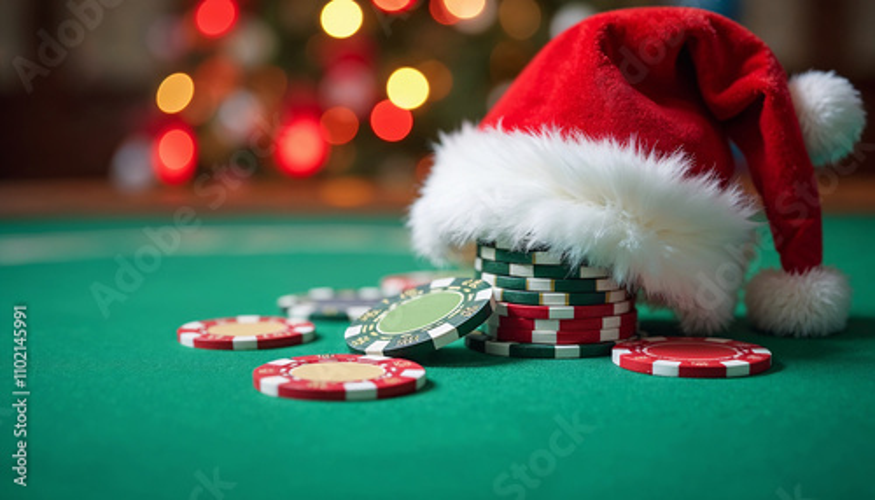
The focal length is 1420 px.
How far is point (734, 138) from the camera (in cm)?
37.7
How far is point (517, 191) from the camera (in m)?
0.346
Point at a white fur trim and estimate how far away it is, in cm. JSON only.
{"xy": [590, 212], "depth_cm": 34.0}
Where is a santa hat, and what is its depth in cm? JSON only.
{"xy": [657, 168], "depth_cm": 34.2}
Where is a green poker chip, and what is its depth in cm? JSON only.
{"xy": [422, 319], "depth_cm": 35.2}
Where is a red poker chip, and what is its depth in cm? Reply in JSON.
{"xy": [338, 378], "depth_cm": 31.7}
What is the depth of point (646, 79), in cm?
36.5
